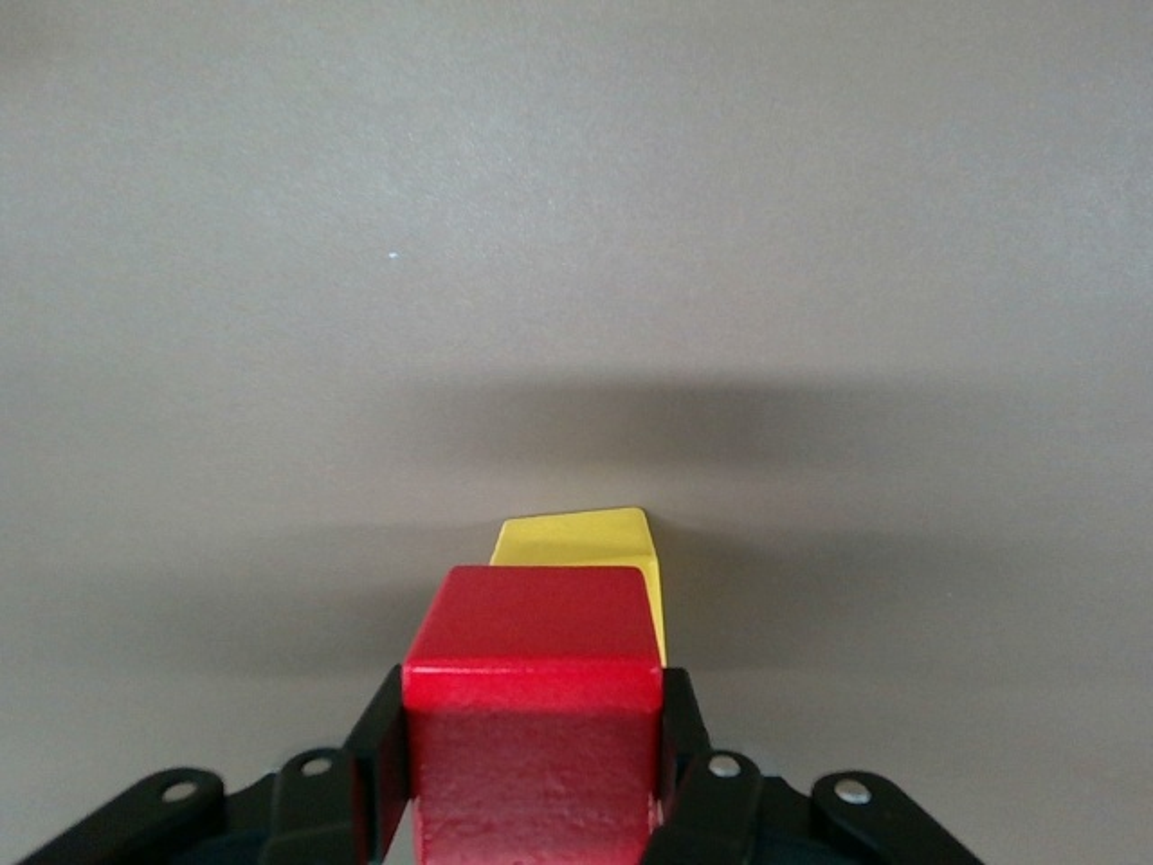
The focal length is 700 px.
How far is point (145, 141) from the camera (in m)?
0.214
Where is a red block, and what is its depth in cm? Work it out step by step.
Position in the image: (534, 694)
Endpoints: (408, 715), (658, 715)
Apparent size = 658 − 408 = 250 px
Physical size ≈ 4.7 cm
Distance from the camera = focal length × physical size / apparent size = 700 × 4.7 / 250 = 13.2 cm
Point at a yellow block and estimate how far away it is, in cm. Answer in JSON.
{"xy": [615, 536], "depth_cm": 22.0}
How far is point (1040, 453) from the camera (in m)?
0.238
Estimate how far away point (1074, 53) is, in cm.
20.8
